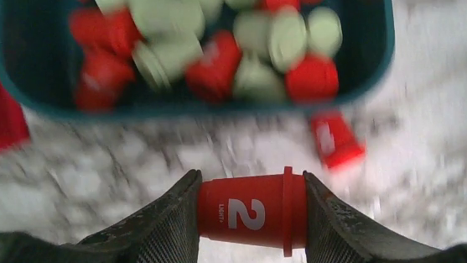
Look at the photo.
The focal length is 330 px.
The left/right displacement of the dark teal storage basket at <38, 57> relative to the tool tip is 14.1 cm left.
The depth at the dark teal storage basket at <38, 57> is 21.8 cm.
The distance separating the red coffee capsule at <258, 211> from the fingertips is 2.7 cm.
